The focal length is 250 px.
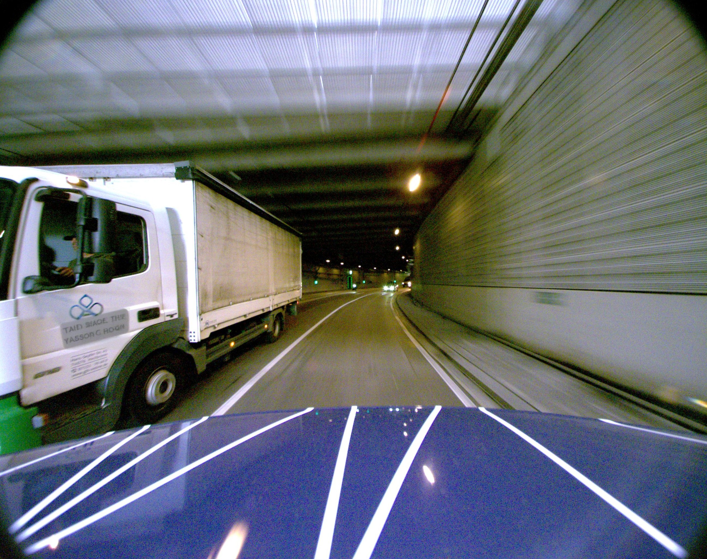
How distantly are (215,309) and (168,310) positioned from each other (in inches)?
28.3

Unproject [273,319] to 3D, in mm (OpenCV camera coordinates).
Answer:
(-1980, 913, 6079)

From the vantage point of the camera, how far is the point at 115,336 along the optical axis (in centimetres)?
231

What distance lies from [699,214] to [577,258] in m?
1.34

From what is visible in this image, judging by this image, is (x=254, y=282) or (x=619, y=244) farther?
(x=254, y=282)

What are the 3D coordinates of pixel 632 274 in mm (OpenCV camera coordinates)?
(3196, -84, 2856)

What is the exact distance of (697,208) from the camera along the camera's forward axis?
2.30 metres

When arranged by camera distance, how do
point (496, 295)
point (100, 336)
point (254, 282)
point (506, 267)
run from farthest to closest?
point (496, 295), point (506, 267), point (254, 282), point (100, 336)

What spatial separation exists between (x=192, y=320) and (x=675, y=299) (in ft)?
17.6

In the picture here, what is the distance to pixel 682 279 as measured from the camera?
242 cm

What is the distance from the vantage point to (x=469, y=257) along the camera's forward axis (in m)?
7.35

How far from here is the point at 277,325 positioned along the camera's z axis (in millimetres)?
6571

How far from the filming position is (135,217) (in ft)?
8.65

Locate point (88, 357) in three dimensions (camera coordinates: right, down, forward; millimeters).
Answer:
(-2235, 633, 2080)

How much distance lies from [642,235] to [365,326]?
7.40m

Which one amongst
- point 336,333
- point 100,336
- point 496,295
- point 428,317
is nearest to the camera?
point 100,336

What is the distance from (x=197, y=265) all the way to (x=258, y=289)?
6.09 feet

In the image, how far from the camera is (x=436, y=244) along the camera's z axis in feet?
36.4

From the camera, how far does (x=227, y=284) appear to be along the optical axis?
3925 millimetres

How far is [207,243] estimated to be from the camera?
3.40m

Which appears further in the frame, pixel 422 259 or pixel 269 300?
pixel 422 259

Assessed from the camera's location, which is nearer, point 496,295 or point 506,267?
point 506,267

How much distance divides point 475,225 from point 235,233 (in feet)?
19.8
